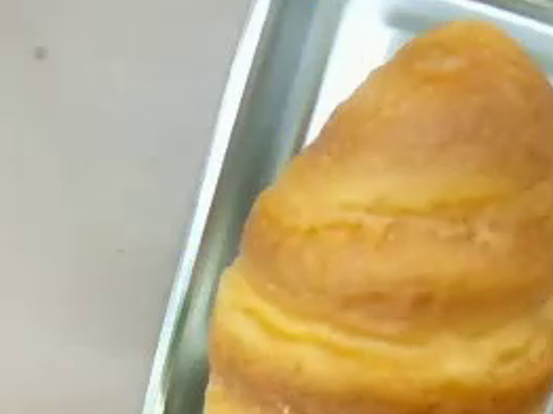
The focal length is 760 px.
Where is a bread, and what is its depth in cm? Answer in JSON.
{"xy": [391, 317], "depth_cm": 10.0}
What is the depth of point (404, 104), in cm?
10.1
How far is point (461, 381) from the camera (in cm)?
10.2
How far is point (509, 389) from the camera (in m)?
0.105
